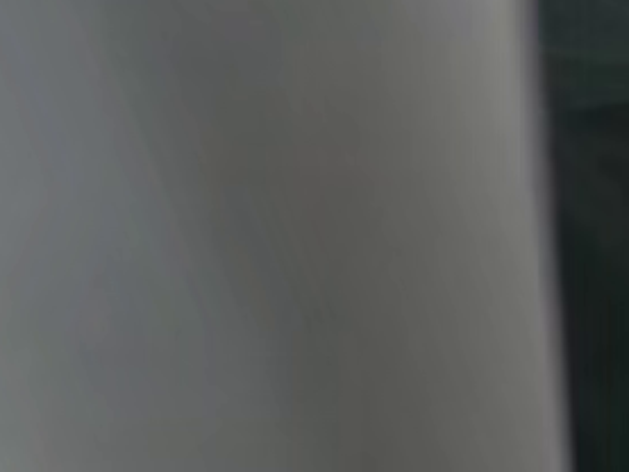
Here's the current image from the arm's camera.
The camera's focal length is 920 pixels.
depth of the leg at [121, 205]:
5.3 cm
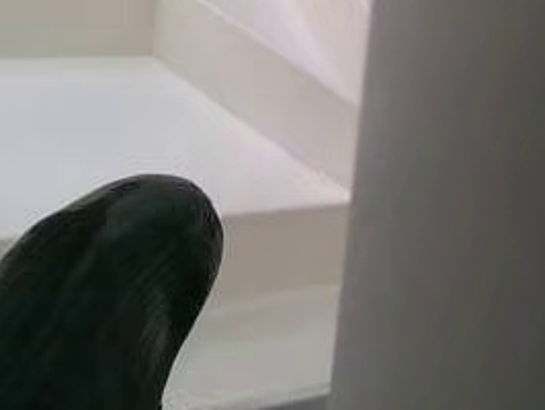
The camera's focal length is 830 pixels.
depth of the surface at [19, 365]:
6.6 cm
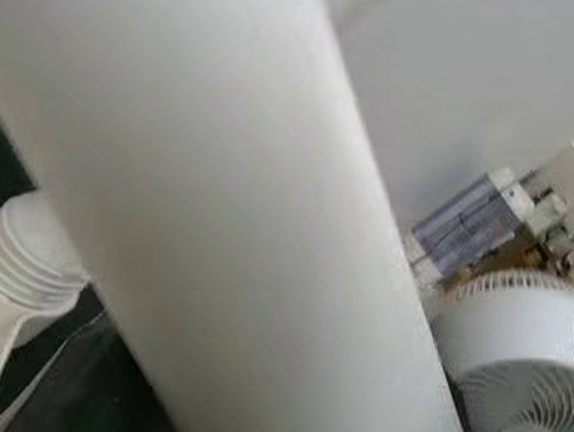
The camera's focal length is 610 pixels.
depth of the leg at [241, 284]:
5.8 cm
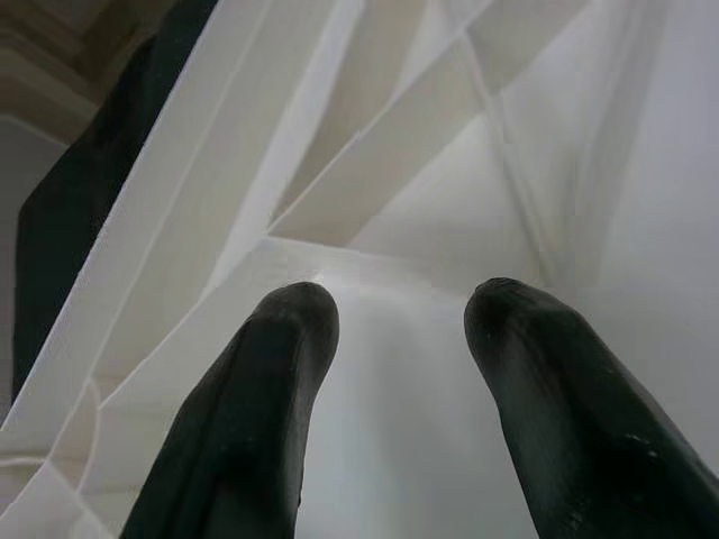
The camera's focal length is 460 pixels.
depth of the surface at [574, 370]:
6.5 cm
